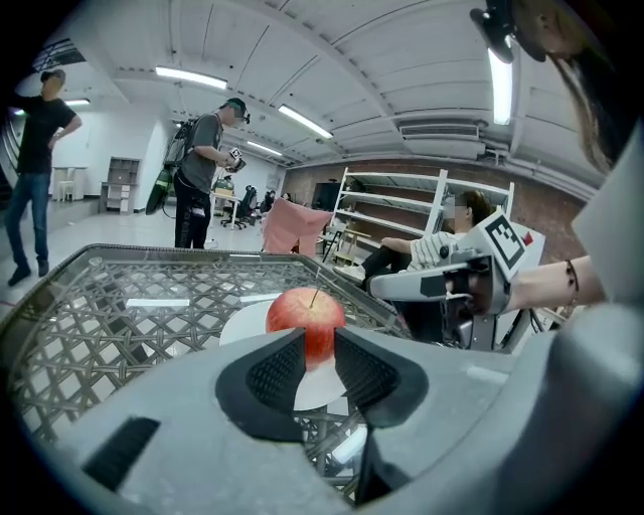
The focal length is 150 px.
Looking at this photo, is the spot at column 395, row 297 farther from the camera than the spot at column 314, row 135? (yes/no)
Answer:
no
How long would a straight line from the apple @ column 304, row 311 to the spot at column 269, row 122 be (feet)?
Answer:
16.0 ft
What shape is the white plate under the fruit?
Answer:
The plate looks round.
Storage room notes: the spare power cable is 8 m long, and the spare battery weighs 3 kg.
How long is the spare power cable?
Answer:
The spare power cable is 8 m long.
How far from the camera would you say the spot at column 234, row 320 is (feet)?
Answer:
0.5 ft
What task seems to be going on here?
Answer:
A gripper seems to be picking up or placing a piece of fruit on a table.
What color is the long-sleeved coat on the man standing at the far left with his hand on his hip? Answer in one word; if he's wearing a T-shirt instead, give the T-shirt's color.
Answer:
Black
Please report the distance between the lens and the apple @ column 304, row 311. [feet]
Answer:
0.4 ft
